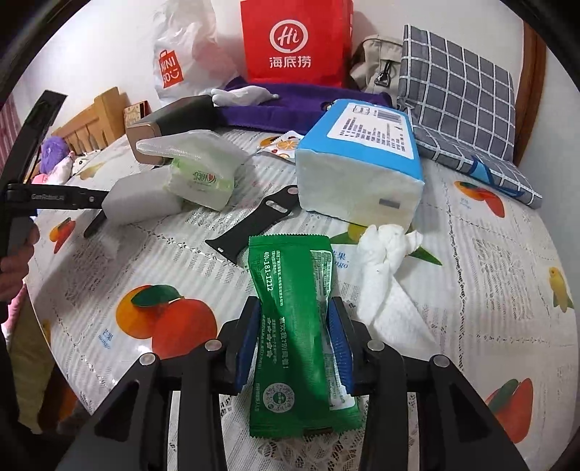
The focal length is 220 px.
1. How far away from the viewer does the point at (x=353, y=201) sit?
0.152m
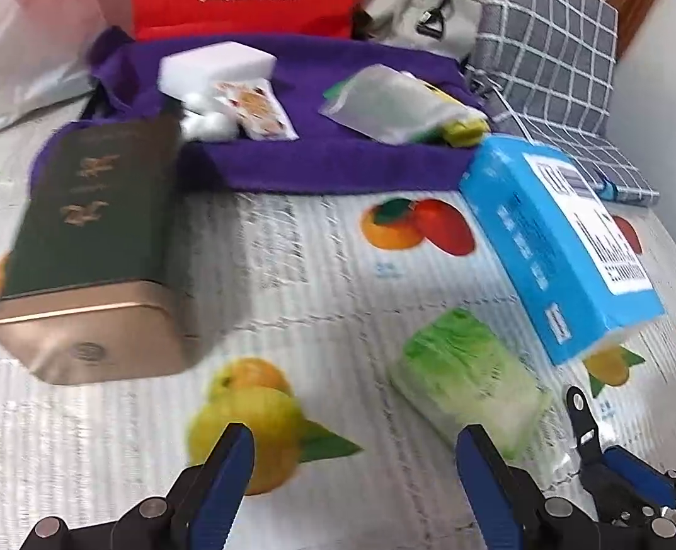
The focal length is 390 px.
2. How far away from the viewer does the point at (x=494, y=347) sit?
0.181m
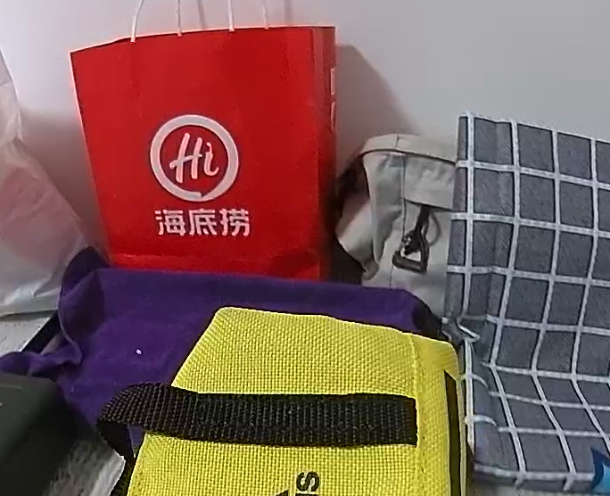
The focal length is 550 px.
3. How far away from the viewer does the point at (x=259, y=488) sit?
0.097m
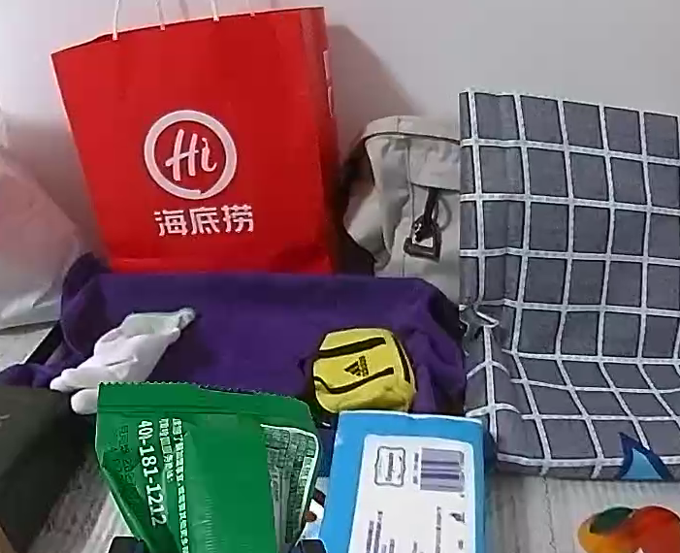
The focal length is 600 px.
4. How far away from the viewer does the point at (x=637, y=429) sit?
0.382m
